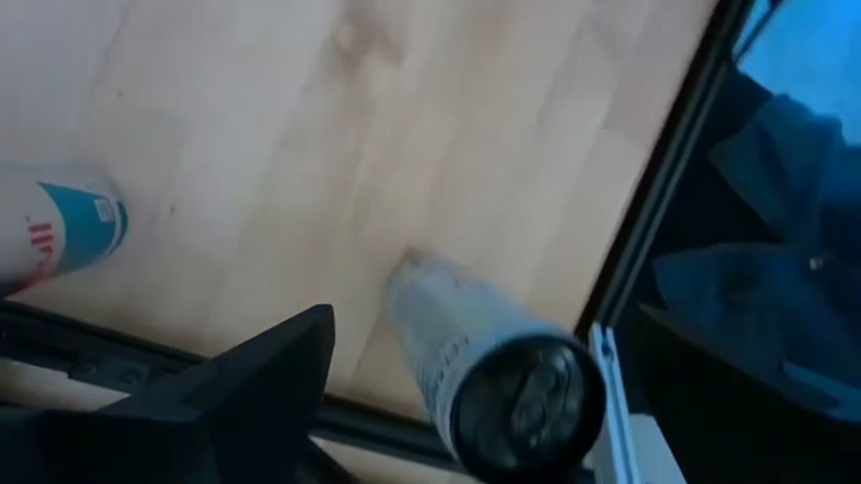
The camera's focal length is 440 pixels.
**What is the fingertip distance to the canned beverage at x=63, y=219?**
17.9 cm

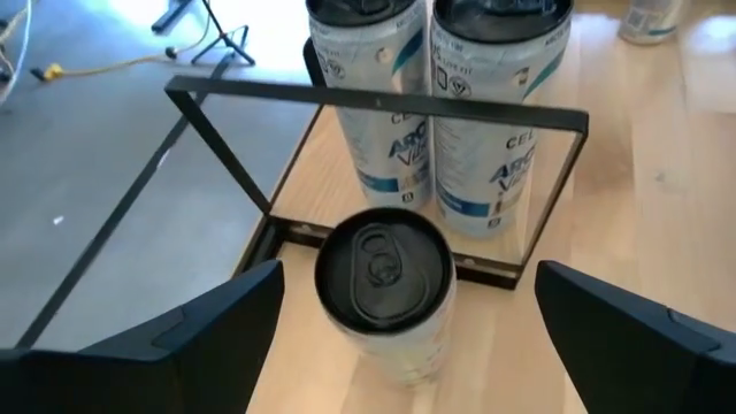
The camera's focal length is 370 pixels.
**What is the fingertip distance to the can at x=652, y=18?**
44.1 cm

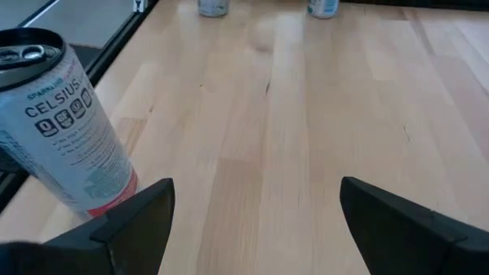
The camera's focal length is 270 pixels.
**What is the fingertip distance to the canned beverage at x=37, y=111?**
11.0 cm

